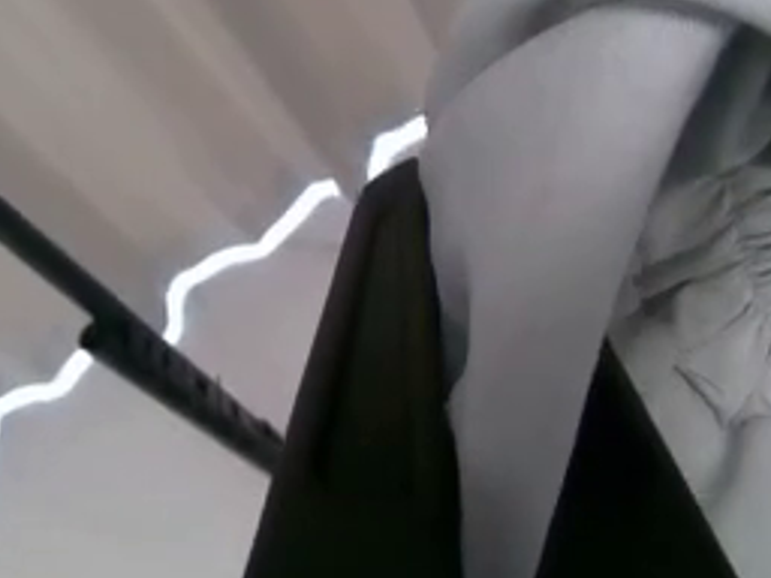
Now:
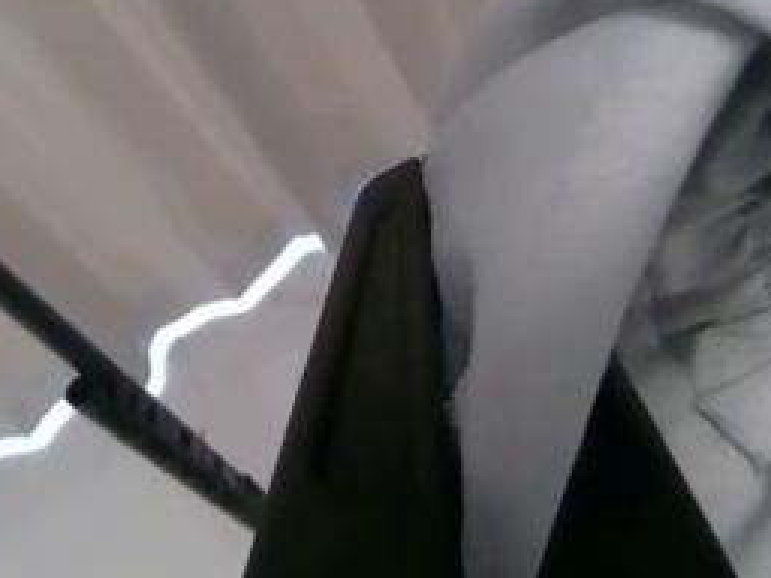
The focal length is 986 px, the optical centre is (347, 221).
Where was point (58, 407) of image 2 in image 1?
[78, 355]
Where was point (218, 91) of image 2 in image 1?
[231, 35]
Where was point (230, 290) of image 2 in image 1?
[247, 235]
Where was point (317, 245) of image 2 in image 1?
[333, 191]
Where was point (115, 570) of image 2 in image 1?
[136, 515]
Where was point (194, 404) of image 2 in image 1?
[211, 350]
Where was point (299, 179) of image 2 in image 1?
[314, 123]
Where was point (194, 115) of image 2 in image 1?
[207, 60]
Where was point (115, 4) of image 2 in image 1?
out of view
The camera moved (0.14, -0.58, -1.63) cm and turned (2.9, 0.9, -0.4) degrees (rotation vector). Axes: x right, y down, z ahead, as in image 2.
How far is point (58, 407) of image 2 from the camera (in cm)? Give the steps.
Match in image 1: (78, 355)
Lens distortion: small
With the camera's turn undone = (78, 355) rotated by (-2.9, -0.9, 0.4) degrees = (58, 405)
Disparity in y = 405 - 407 = -2 px, too small to triangulate
Estimated depth ≈ 160.2 cm
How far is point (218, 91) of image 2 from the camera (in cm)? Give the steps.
Match in image 1: (231, 35)
Lens distortion: small
With the camera's turn undone = (231, 35) rotated by (-2.9, -0.9, 0.4) degrees = (217, 85)
Disparity in y = 85 - 91 = -6 px, too small to triangulate
Estimated depth ≈ 134.9 cm
